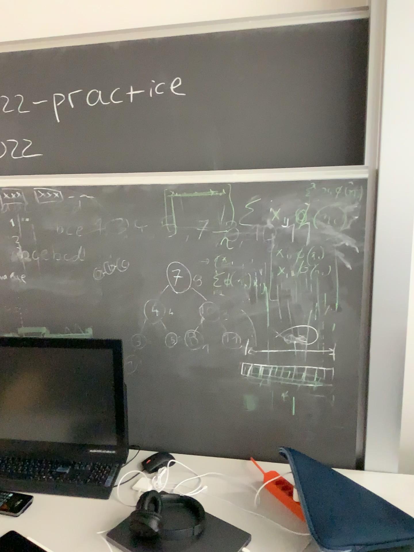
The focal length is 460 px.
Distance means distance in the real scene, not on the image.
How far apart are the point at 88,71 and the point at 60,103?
15cm

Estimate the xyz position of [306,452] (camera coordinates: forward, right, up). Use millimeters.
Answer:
(1485, 324, -592)

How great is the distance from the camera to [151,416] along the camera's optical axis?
158 centimetres

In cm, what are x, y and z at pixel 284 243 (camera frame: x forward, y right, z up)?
(137, 23, 8)

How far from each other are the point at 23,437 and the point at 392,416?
1.14 meters

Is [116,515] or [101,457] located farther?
[101,457]

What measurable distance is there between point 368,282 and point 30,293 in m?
1.11

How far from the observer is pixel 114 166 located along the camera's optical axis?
155cm

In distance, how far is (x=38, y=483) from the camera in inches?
54.7

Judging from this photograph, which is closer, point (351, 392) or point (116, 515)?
point (116, 515)

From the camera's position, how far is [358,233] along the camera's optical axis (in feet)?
4.34

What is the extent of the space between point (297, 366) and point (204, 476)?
0.45 metres

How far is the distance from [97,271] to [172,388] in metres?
0.46

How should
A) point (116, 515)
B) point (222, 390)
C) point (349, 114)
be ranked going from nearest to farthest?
1. point (116, 515)
2. point (349, 114)
3. point (222, 390)

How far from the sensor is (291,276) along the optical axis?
139 centimetres

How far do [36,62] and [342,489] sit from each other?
1593 mm

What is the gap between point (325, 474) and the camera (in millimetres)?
1191

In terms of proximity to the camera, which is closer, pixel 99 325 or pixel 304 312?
pixel 304 312

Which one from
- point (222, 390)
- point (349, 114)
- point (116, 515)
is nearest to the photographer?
point (116, 515)

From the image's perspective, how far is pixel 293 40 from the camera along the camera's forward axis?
136cm

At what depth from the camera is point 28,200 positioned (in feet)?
4.99

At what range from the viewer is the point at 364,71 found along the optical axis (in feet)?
4.37

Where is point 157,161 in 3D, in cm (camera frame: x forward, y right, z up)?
(152, -16, 36)
